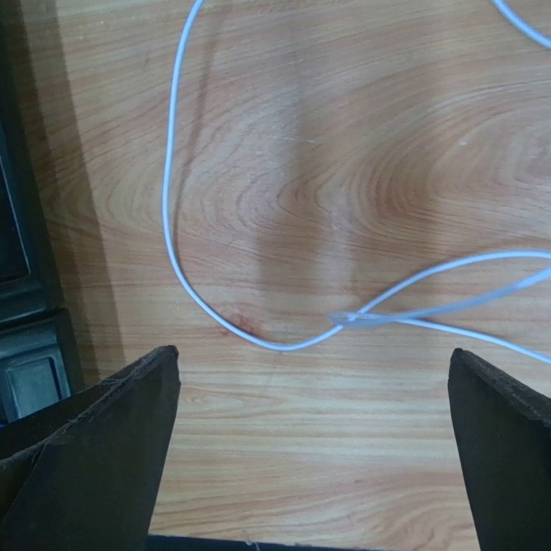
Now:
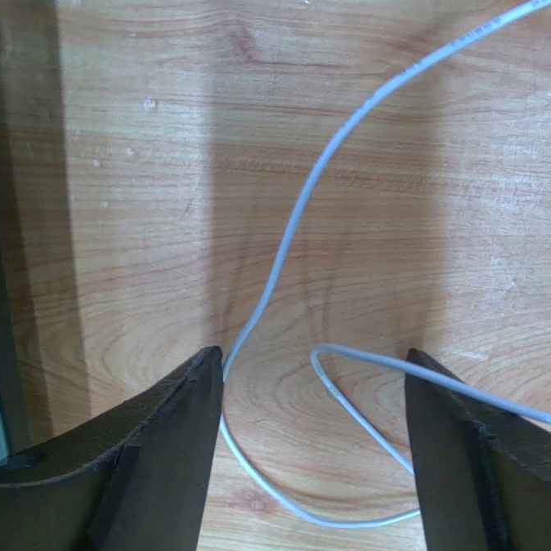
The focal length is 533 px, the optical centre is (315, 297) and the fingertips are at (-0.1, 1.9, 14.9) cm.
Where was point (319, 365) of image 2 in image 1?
[265, 177]
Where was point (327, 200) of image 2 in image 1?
[242, 29]
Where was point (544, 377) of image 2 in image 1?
[449, 152]
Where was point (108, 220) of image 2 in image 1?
[95, 83]
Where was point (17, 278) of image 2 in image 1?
[42, 146]
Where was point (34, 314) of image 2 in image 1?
[56, 176]
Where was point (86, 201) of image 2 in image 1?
[78, 71]
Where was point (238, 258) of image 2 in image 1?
[189, 93]
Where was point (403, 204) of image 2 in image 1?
[296, 19]
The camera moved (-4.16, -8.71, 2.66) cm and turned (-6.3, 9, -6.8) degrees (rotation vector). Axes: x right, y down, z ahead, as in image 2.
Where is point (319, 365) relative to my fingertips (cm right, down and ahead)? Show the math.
Same point in image 1: (265, 177)
Lens distortion: small
Without the rotation = (265, 177) rotated by (6.3, -9, 6.8) degrees = (195, 99)
Disparity in y = 99 − 365 = -266 px
Pixels from centre = 99 − 297 = -198 px
Depth = (focal length × move down − pixels from centre × move ahead) ÷ disparity = (533 × (-8.71) − (-198) × 2.66) ÷ (-266) = (-4642.43 − (-526.68)) ÷ (-266) = -4115.75 ÷ (-266) = 15.5 cm
Right of the camera = (x − centre x) × depth ÷ focal length = (319 − 315) × 15.5 ÷ 533 = 0.1 cm
Down from the camera = (y − centre y) × depth ÷ focal length = (365 − 297) × 15.5 ÷ 533 = 2.0 cm
Offset = (right, down, depth) − fingertips = (0.1, 2.0, 15.5) − (-0.1, 1.9, 14.9) = (0.2, 0.1, 0.6) cm
If I closed now, would that point be between the fingertips? yes
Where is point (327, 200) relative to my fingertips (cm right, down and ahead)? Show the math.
Same point in image 1: (242, 29)
Lens distortion: small
Without the rotation = (242, 29) rotated by (6.3, -9, 6.8) degrees = (186, -72)
Disparity in y = -72 − 200 = -272 px
Pixels from centre = -72 − 297 = -369 px
Depth = (focal length × move down − pixels from centre × move ahead) ÷ disparity = (533 × (-8.71) − (-369) × 2.66) ÷ (-272) = (-4642.43 − (-981.54)) ÷ (-272) = -3660.89 ÷ (-272) = 13.5 cm
Right of the camera = (x − centre x) × depth ÷ focal length = (327 − 315) × 13.5 ÷ 533 = 0.3 cm
Down from the camera = (y − centre y) × depth ÷ focal length = (200 − 297) × 13.5 ÷ 533 = -2.5 cm
Offset = (right, down, depth) − fingertips = (0.3, -2.5, 13.5) − (-0.1, 1.9, 14.9) = (0.4, -4.4, -1.4) cm
If I closed now, would that point be between the fingertips? no
